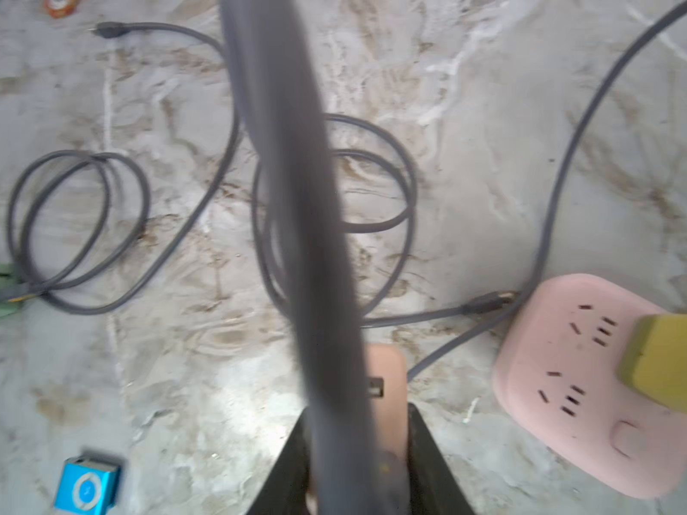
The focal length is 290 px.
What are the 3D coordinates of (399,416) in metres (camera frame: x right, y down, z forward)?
(0.015, 0.039, 0.076)

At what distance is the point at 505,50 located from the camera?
0.766 ft

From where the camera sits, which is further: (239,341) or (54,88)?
(54,88)

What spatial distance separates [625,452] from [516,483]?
0.064m

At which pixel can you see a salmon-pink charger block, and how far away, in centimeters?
(385, 383), 7.9 centimeters

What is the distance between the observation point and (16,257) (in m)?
0.274

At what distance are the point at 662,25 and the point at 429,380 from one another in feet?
1.044

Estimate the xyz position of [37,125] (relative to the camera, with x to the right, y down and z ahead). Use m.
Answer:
(-0.302, -0.122, 0.302)

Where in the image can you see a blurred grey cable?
(292, 178)

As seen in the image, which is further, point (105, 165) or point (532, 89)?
point (105, 165)

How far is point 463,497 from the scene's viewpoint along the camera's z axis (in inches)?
2.35

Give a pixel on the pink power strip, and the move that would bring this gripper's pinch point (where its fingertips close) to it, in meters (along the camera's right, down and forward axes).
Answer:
(578, 379), offset (0.129, 0.015, 0.063)

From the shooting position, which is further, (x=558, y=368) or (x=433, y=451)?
(x=558, y=368)

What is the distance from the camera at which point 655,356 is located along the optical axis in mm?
138

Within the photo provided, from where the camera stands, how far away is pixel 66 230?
274 millimetres

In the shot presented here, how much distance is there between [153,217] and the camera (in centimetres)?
26.1

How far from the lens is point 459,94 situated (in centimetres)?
23.3

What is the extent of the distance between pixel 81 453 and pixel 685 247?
1.525 feet

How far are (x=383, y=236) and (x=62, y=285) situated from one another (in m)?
0.278

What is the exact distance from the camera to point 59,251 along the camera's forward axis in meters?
0.271
